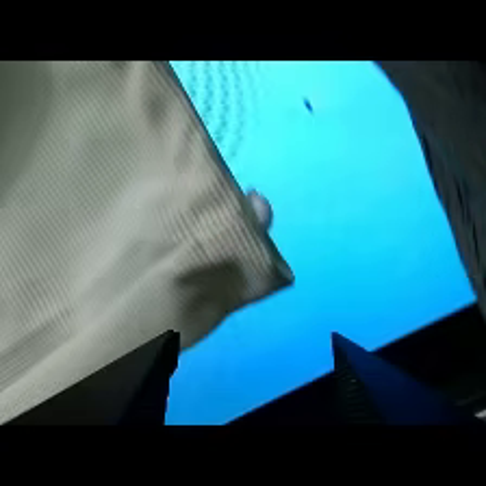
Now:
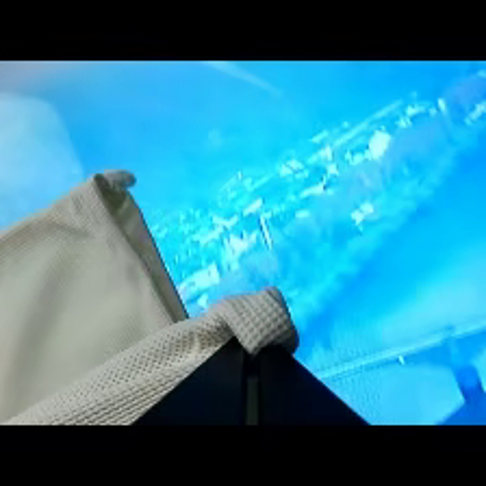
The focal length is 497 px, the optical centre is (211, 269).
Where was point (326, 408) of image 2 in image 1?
on the gripper
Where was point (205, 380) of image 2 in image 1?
on the gripper
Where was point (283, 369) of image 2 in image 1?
on the gripper
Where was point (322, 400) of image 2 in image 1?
on the gripper
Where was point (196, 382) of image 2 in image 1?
on the gripper
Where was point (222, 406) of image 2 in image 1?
on the gripper
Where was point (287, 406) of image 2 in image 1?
on the gripper
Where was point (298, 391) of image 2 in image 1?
on the gripper
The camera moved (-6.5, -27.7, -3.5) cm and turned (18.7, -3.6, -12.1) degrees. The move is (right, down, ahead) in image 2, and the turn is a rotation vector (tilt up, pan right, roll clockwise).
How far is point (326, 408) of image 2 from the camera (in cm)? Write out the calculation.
Match in image 1: it moves with the camera, so can't triangulate
Estimated depth ≈ 11.0 cm
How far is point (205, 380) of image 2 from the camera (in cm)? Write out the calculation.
Match in image 1: it moves with the camera, so can't triangulate
Estimated depth ≈ 12.4 cm
